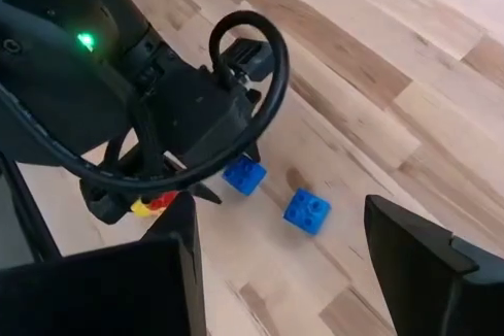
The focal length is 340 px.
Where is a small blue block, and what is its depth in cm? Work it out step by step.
Position in the image: (306, 212)
Edge pixels: (291, 202), (323, 220)
Size in pixels = √((323 − 291)² + (220 − 202)²) = 37 px
Real size ≈ 3.3 cm
Distance = focal length × real size ÷ size in pixels = 340 × 3.3 ÷ 37 = 30.3 cm
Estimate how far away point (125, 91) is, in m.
0.15
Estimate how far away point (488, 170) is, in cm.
29.2
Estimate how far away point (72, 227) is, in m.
0.38
